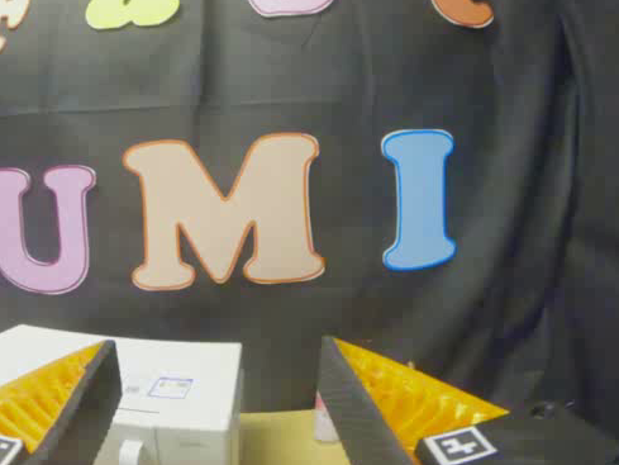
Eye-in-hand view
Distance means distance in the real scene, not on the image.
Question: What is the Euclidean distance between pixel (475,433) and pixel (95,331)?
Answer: 0.804 meters.

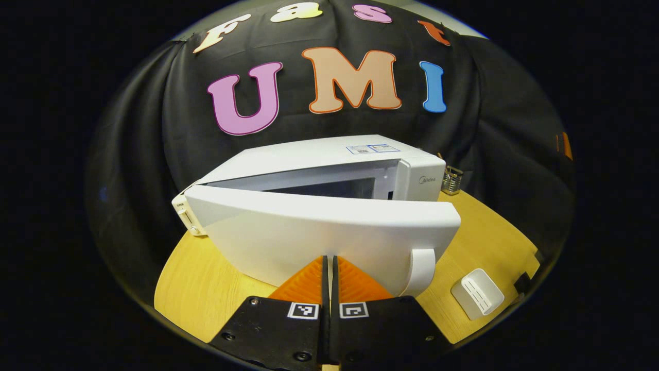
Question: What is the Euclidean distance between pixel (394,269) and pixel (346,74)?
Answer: 0.605 meters.

